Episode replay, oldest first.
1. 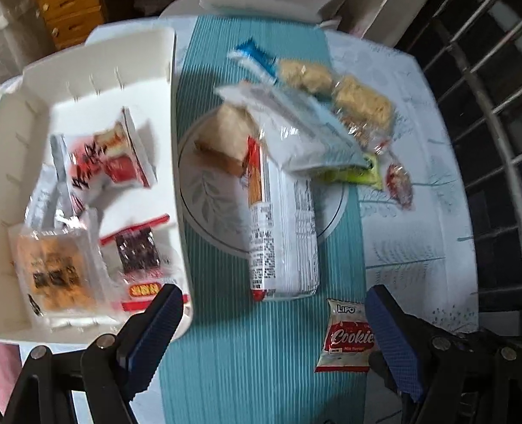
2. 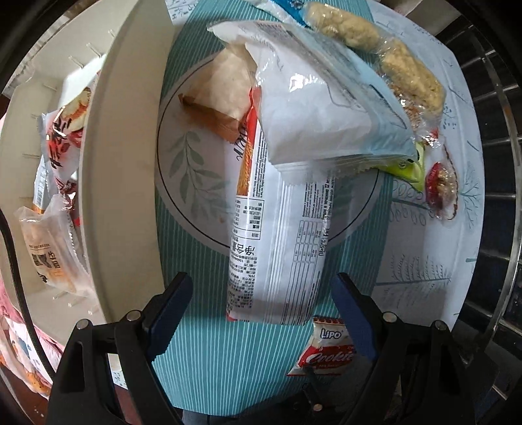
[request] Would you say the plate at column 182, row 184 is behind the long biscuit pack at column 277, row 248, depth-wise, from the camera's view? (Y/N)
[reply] Y
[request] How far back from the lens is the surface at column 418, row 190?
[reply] about 158 millimeters
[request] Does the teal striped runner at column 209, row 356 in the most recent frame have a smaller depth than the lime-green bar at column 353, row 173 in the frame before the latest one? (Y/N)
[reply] Y
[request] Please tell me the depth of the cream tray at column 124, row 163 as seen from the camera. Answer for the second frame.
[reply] about 103 millimeters
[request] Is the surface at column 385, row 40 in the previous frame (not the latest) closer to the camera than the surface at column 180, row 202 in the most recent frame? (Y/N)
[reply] N
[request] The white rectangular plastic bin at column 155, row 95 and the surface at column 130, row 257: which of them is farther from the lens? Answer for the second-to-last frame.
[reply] the white rectangular plastic bin at column 155, row 95
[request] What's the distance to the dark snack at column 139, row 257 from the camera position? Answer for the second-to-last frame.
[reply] about 239 millimeters
